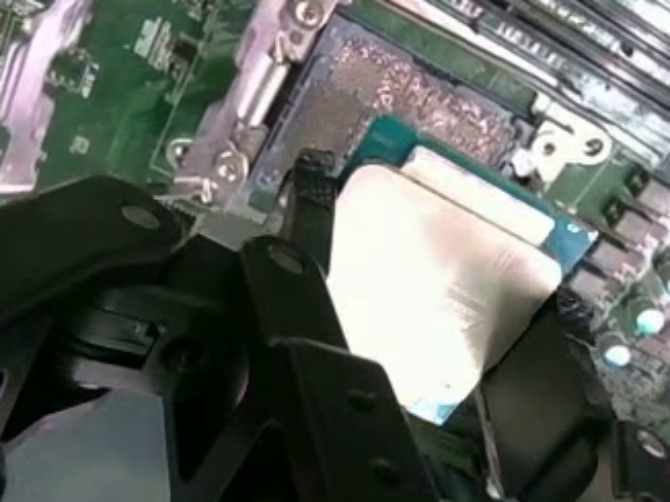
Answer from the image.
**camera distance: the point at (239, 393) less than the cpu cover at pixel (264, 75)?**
yes

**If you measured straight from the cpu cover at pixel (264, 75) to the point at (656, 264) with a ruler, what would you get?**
12.3 cm

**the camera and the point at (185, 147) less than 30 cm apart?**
yes

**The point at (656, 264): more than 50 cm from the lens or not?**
no

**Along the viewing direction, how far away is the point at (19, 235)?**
9.1 cm

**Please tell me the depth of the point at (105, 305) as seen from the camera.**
9.8 cm

